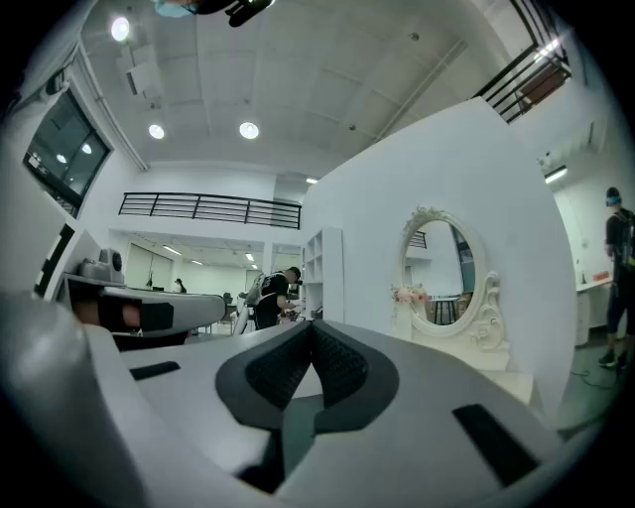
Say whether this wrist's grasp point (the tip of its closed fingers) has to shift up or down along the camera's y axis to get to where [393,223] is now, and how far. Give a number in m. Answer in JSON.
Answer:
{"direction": "up", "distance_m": 0.247}

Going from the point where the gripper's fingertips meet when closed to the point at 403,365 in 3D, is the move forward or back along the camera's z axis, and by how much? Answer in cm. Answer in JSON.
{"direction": "back", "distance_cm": 5.6}

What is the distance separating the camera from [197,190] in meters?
4.175

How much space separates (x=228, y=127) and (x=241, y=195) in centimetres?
237.7

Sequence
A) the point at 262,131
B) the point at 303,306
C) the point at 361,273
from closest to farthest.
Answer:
the point at 361,273, the point at 303,306, the point at 262,131

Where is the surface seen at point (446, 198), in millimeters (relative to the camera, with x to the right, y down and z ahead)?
(670, -264, 600)

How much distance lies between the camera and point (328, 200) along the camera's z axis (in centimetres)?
233.9

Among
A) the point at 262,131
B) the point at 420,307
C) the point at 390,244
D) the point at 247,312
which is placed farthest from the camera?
the point at 262,131

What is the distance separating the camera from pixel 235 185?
4614 millimetres

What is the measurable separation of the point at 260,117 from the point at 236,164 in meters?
1.780

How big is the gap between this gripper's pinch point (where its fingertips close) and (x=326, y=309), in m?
1.570

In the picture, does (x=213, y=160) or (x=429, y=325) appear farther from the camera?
(x=213, y=160)

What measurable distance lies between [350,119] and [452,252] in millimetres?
5107

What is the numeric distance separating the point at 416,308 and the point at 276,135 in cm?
580.7

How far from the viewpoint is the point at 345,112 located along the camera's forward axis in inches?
136.76

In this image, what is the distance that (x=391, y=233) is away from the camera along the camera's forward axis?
40.24 inches

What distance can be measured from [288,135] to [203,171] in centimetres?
334.3

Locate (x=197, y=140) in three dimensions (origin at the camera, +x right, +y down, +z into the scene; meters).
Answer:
(-4.253, -3.955, 3.776)

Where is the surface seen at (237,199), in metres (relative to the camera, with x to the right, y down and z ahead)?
(-2.553, -1.636, 4.385)

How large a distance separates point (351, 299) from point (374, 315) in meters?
0.372

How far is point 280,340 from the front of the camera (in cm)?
7.7

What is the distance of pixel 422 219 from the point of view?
28.95 inches

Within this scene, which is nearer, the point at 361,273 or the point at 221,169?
the point at 361,273

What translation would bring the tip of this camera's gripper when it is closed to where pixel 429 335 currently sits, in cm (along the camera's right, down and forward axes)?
(59.6, 39.5, 50.0)

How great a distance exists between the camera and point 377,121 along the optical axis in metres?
3.620

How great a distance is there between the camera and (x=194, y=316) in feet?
0.311

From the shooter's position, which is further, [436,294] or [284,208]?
[284,208]
